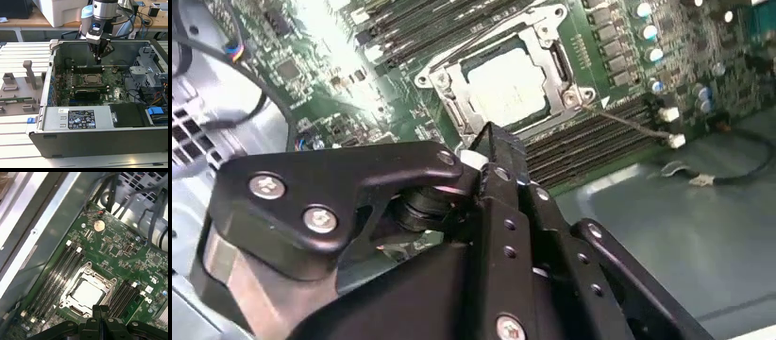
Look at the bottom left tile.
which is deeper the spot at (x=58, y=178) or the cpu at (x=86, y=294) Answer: the cpu at (x=86, y=294)
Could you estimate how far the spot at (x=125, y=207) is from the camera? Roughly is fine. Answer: approx. 10 inches
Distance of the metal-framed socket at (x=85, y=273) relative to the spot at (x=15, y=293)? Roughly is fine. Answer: approx. 5 inches
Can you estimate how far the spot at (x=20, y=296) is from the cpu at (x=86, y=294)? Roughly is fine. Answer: approx. 4 inches
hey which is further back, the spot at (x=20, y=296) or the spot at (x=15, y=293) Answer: the spot at (x=20, y=296)
